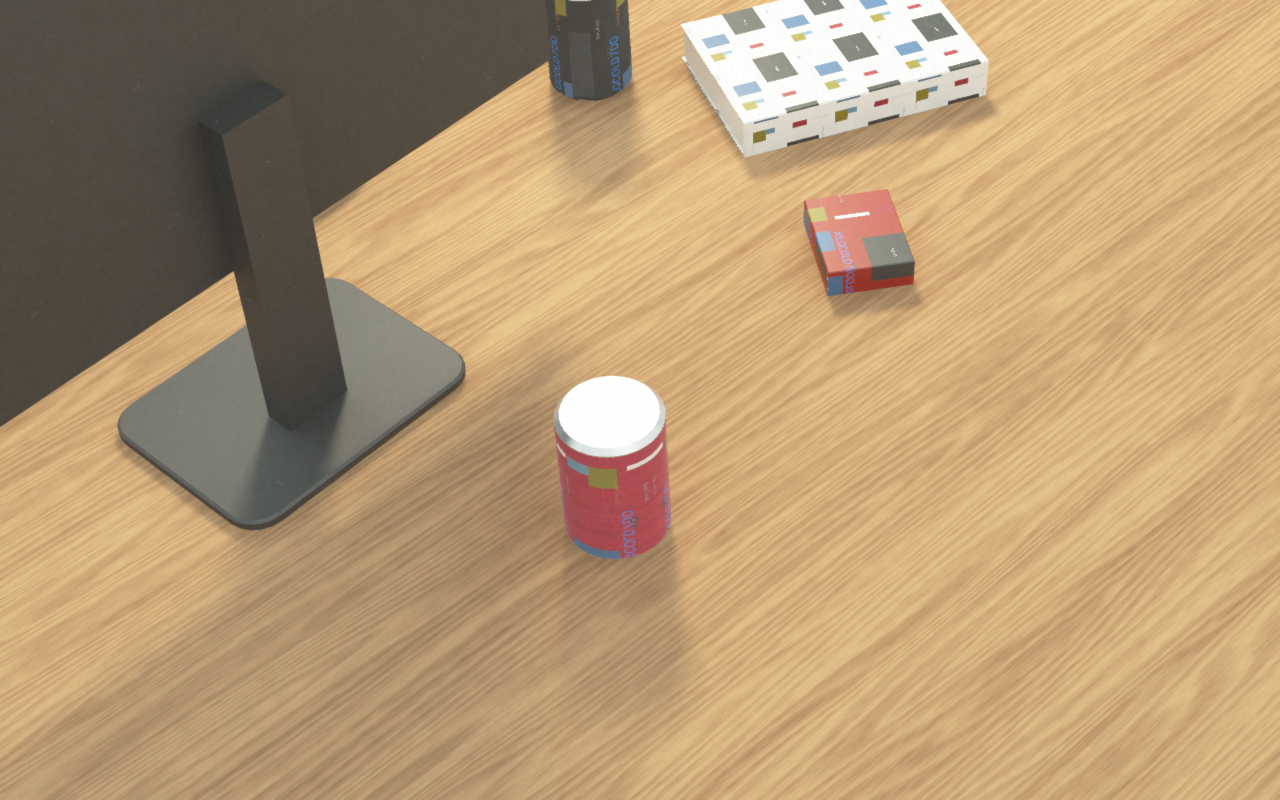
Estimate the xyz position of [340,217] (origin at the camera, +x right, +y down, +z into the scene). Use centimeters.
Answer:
(-24.3, -14.8, 171.2)

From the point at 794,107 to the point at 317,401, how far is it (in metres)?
0.476

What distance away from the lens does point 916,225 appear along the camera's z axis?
1.673 meters

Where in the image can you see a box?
[858, 242]

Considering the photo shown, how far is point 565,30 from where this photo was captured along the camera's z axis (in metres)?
1.753

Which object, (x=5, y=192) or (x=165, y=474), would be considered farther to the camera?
(x=165, y=474)

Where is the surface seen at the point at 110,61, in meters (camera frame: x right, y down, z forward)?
(-0.320, -0.204, 1.275)

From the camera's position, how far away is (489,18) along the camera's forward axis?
1.523m

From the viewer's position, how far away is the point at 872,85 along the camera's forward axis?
5.729 feet

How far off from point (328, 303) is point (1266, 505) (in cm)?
66.6

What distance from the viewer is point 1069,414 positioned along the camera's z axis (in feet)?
4.982

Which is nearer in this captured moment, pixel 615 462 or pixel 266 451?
pixel 615 462

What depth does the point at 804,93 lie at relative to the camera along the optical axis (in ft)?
5.717

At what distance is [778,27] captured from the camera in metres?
1.810

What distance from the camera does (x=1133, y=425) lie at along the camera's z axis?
150.8 cm

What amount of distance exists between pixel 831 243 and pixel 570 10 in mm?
307

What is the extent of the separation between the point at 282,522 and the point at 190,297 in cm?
17.3

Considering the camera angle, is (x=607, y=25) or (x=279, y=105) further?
(x=607, y=25)

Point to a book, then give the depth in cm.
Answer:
(829, 66), 176.7 cm
